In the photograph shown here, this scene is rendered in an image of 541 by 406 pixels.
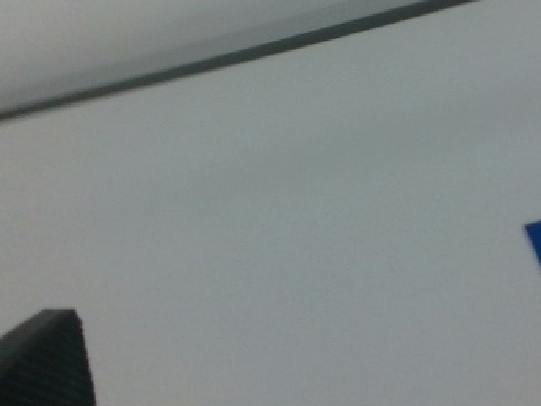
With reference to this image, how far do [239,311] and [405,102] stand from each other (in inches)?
8.64

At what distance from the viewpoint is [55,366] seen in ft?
0.37

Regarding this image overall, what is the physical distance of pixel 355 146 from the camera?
0.57m

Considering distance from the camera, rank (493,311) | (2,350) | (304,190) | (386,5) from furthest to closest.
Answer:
(386,5) → (304,190) → (493,311) → (2,350)

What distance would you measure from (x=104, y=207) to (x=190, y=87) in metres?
0.13

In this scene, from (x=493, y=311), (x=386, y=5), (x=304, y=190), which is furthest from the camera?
(x=386, y=5)

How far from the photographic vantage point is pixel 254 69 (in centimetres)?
62.3

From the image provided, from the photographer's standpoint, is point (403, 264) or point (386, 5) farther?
point (386, 5)

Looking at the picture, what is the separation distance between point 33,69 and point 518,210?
0.47 metres

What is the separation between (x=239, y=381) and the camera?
497mm

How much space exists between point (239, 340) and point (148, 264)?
0.10 metres

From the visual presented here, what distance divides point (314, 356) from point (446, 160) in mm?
185

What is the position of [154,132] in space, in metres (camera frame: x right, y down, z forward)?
(-0.098, -0.060, 0.614)

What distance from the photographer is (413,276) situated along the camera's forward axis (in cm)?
50.5

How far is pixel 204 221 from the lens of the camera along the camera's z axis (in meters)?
0.56

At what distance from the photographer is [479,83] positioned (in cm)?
58.1

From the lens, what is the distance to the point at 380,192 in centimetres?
54.7

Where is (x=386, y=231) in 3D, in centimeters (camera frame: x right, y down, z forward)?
(8.7, 2.1, 52.8)

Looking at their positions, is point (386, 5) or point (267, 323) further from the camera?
point (386, 5)

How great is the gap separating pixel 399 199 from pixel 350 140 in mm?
69

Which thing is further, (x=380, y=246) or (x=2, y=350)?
(x=380, y=246)

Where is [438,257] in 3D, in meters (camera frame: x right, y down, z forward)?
(0.122, 0.040, 0.508)

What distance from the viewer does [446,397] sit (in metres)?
0.46
